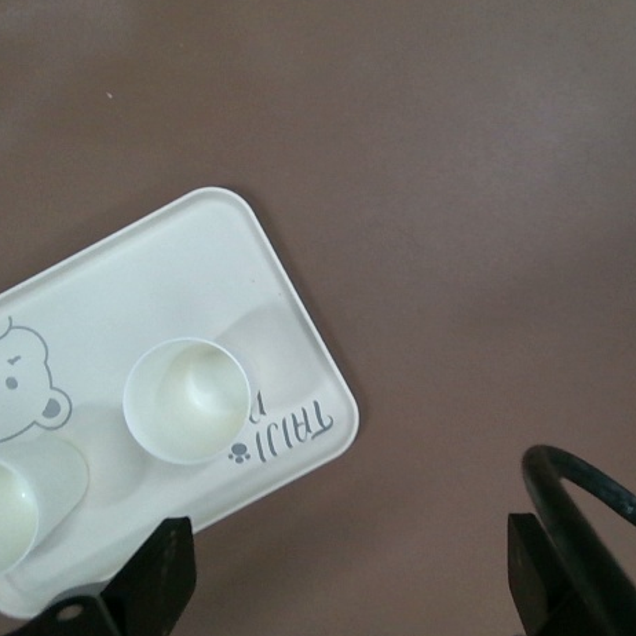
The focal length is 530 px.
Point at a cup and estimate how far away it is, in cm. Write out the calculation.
Position in the image: (6, 494)
Endpoints: (14, 443), (14, 566)
Size in the image = 566 - 443 = 123 px
Actual size ≈ 7.3 cm
Depth = focal length · actual size / size in the image = 530 · 7.3 / 123 = 31.5 cm
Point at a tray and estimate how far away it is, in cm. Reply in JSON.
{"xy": [196, 270], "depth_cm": 39.5}
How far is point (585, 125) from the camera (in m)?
0.404
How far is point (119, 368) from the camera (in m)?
0.396
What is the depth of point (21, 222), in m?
0.390
